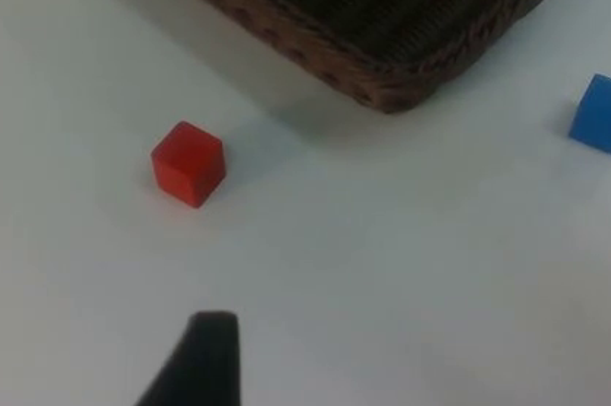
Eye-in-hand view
Prompt: From this vantage point, how far off is the red block located at (187, 164)?
Response: 18.2 in

Prompt: Is the red block located at (187, 164)'s width under 0.7 in? Reply YES or NO.
Response: NO

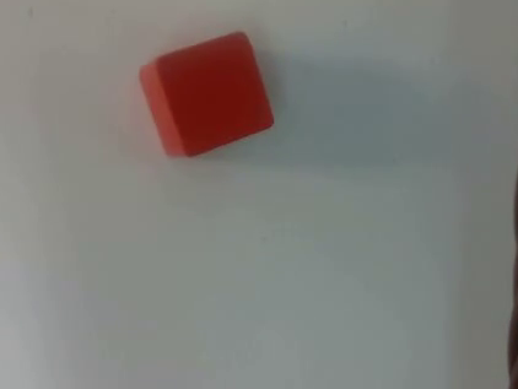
Prompt: From this vantage point, how far off is the red cube located at (206, 93)?
Response: 8.6 in

Prompt: Is the red cube located at (206, 93)'s width under 3 in? Reply YES or NO.
Response: YES

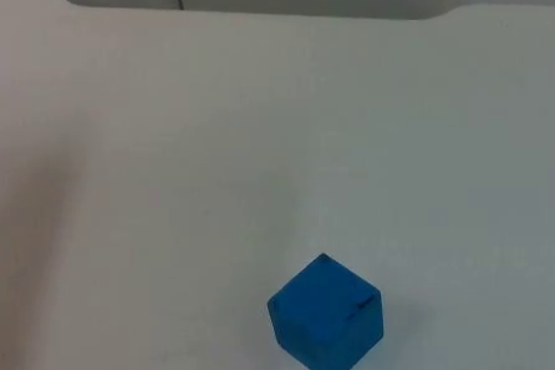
Prompt: From this vantage point, how far off is the blue cube located at (327, 317)?
Response: 17.4 in

Prompt: Is the blue cube located at (327, 317)'s width under 6 in? Reply YES or NO.
Response: YES

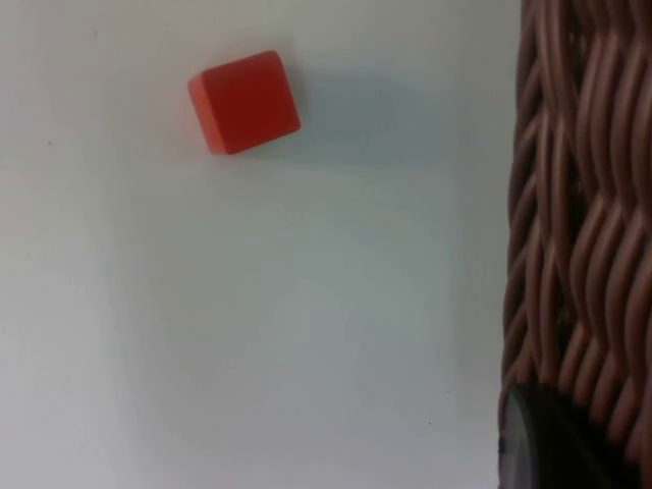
Prompt: From this vantage point, how far off is the red block located at (246, 102)?
Response: 8.6 in

